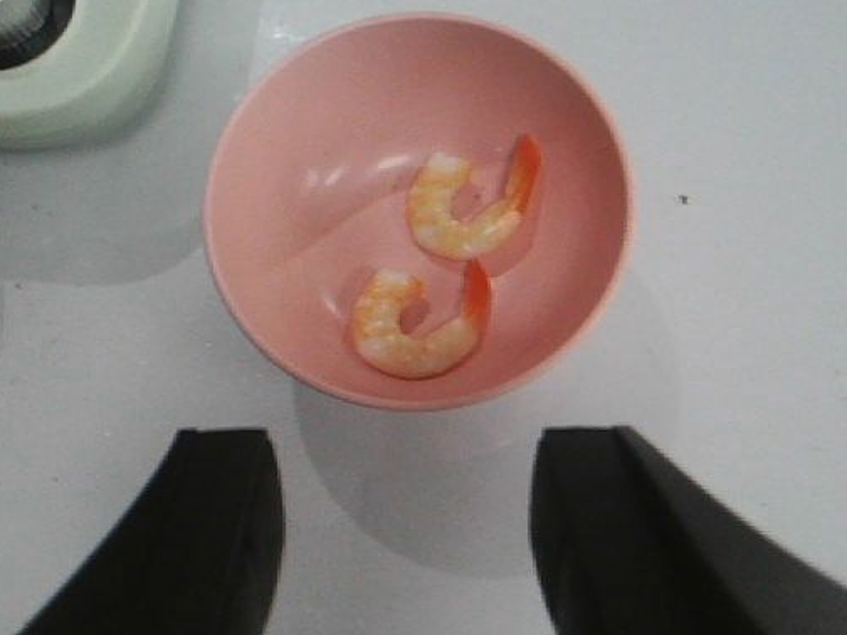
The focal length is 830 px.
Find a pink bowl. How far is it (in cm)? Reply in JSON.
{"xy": [321, 152], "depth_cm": 30.1}
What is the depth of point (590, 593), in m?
0.085
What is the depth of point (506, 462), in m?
0.288
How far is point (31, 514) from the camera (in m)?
0.297
